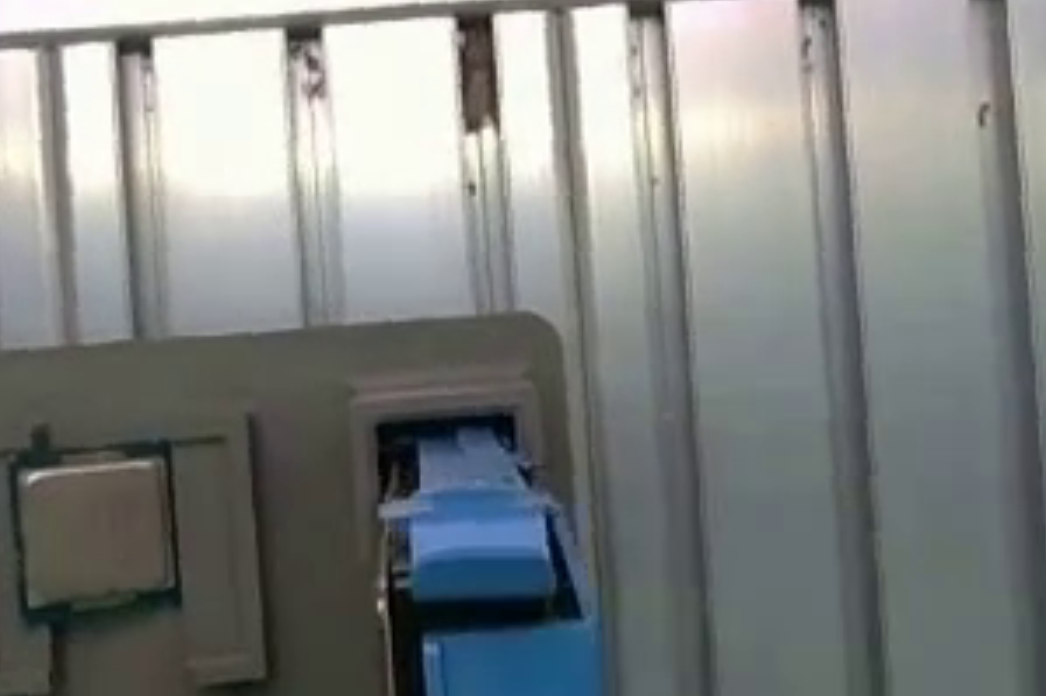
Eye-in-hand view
1. I need the width of the small square chip. Reply in plain English.
Just about 0.032 m.
